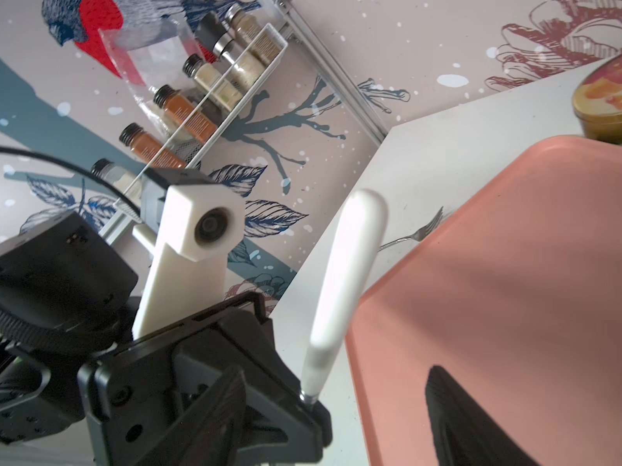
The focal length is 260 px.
Out of the spot at pixel 233,151 and the spot at pixel 71,325, closest to the camera is the spot at pixel 71,325.
Out of the spot at pixel 34,321 and the spot at pixel 568,60, closest to the camera is the spot at pixel 34,321.
Out of the spot at pixel 338,108 and the spot at pixel 211,148, closest to the camera is the spot at pixel 211,148.
The spot at pixel 422,287 is at a depth of 34 centimetres.
The Euclidean distance from the spot at pixel 211,148 to the spot at pixel 568,60 measures 68 centimetres.
The spot at pixel 71,325 lies at a distance from the spot at pixel 338,108 of about 71 centimetres.
